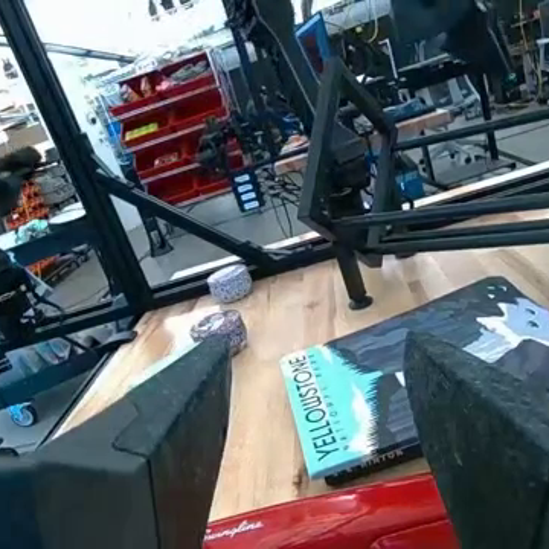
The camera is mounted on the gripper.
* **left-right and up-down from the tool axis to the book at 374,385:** right 62 millimetres and down 158 millimetres
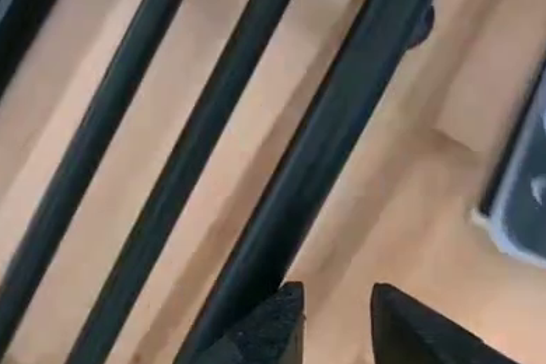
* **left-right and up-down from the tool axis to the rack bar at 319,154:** left 3 millimetres and up 36 millimetres
